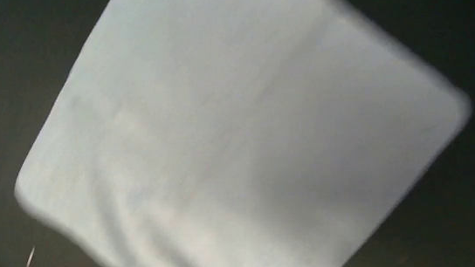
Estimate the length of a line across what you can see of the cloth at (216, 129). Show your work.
True span: about 13.6 cm
Endpoints: (88, 37), (367, 238)
Apparent span = sqrt((367 - 88)^2 + (238 - 37)^2) = 344 px
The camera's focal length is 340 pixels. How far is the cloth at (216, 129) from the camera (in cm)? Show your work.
Distance from the camera = focal length * true span / apparent span = 340 * 13.6 / 344 = 13.4 cm
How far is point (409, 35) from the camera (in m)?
0.121
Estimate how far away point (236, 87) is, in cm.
13.0
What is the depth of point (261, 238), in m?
0.142
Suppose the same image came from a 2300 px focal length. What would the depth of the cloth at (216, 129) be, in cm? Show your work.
Distance from the camera = focal length * true span / apparent span = 2300 * 13.6 / 344 = 90.9 cm
